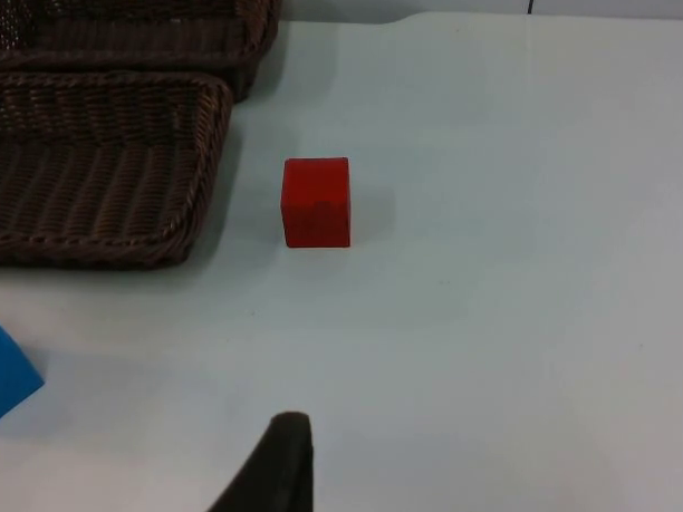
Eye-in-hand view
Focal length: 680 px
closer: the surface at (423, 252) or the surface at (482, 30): surface at (423, 252)
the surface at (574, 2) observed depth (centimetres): 71
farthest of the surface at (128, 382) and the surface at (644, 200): surface at (644, 200)
